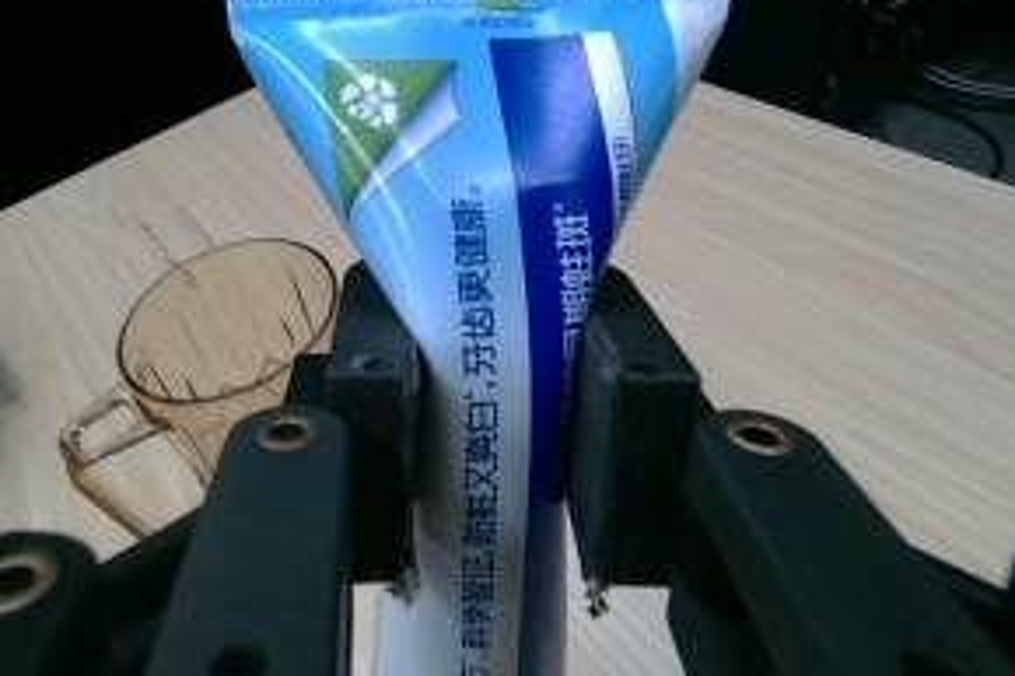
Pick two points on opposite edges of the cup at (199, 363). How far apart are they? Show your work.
Real span: about 11.1 cm
Edges: (90, 500), (296, 243)
Span in pixels = sqrt((296 - 90)^2 + (500 - 243)^2) = 329 px
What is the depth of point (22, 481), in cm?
34.9
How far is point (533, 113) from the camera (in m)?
0.083
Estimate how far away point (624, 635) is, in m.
0.247
